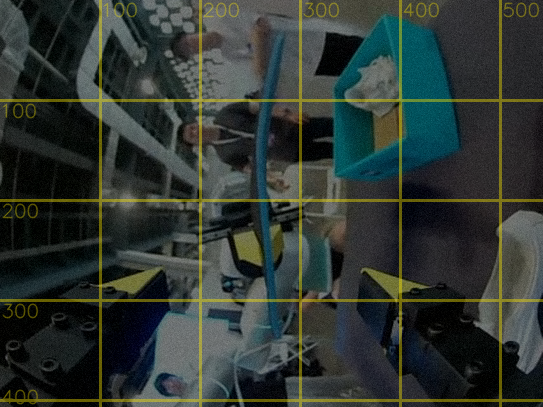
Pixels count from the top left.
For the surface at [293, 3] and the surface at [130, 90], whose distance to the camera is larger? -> surface at [130, 90]
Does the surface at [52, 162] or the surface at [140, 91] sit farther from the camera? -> surface at [140, 91]
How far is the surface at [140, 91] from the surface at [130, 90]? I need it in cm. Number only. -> 30
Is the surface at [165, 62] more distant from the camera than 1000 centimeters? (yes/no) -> no
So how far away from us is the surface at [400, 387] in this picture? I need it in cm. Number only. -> 49
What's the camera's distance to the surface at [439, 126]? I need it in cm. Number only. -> 41
